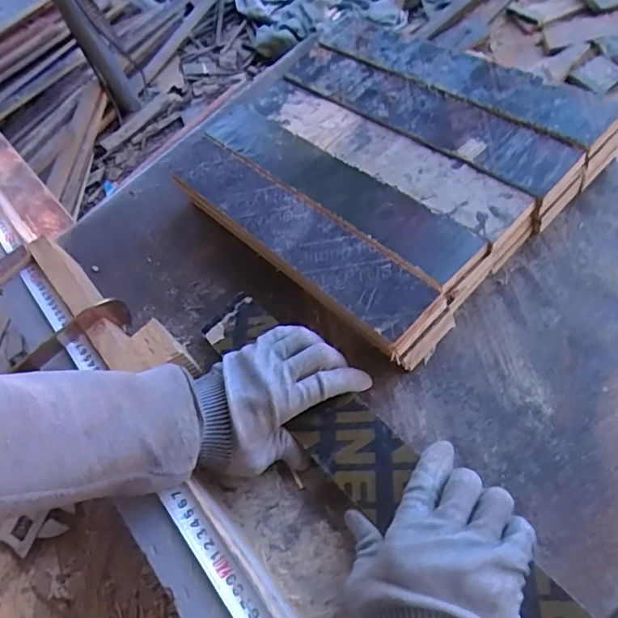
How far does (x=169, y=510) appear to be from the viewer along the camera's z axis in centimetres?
41.6

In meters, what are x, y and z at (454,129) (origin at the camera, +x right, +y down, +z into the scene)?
(0.147, -0.183, 0.541)

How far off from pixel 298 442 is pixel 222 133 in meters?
0.392

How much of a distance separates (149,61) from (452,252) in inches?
72.39

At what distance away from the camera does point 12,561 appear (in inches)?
22.86

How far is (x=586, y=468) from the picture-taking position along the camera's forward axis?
40.2cm

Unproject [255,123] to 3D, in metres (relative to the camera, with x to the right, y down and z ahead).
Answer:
(-0.064, -0.221, 0.635)

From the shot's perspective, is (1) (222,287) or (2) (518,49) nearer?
(1) (222,287)

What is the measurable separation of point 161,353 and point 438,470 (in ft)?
0.864

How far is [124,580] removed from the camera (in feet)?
1.760

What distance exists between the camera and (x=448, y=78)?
57.3cm

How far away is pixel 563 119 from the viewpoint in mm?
502

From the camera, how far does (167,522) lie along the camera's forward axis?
0.413m

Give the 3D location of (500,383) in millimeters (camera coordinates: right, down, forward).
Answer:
(163, 64, 454)

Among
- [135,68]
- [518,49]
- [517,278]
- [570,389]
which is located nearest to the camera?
[570,389]

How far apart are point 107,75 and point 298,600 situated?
189.0cm

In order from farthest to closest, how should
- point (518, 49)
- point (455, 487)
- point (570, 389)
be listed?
point (518, 49) > point (570, 389) > point (455, 487)

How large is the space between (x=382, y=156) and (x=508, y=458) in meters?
0.317

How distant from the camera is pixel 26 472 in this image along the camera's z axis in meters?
0.339

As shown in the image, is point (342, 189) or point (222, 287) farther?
point (222, 287)

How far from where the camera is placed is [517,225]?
0.476 m

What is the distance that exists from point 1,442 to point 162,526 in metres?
0.141

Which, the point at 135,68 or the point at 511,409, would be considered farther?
the point at 135,68
